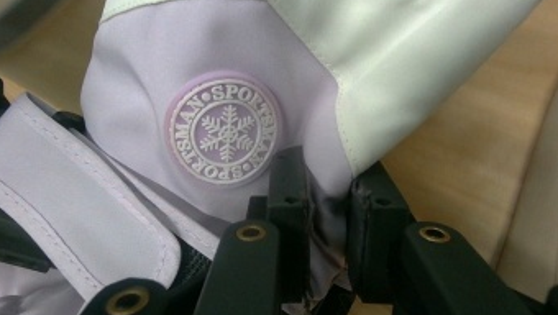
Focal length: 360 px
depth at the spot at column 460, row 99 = 7.2 inches
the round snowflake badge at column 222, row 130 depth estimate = 3.3 inches
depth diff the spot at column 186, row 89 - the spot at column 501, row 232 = -2.8 inches
